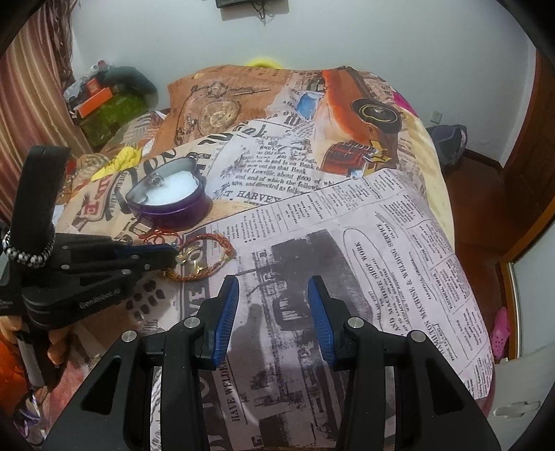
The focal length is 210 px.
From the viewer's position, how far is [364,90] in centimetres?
48.6

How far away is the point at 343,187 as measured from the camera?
0.746 feet

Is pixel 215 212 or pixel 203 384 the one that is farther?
pixel 215 212

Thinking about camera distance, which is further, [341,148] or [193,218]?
[341,148]

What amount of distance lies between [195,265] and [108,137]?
1689 mm

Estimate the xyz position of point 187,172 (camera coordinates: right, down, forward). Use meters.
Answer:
(-0.107, -0.073, 0.256)

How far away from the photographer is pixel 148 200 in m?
0.220

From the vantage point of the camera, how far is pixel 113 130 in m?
0.948

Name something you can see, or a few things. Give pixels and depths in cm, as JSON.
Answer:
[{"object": "bed", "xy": [382, 243], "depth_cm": 16.9}]

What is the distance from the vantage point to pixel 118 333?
12.6cm

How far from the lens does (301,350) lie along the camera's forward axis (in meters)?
0.118

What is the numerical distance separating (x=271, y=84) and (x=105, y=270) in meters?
0.617

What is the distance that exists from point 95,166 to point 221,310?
3.416 ft

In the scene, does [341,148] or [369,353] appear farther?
[341,148]

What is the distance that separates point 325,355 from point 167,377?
0.194 feet

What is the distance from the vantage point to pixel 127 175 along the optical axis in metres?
0.304

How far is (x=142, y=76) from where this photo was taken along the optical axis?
1.063 meters

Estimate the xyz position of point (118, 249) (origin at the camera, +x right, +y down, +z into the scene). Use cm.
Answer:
(-13.8, 1.9, 15.8)
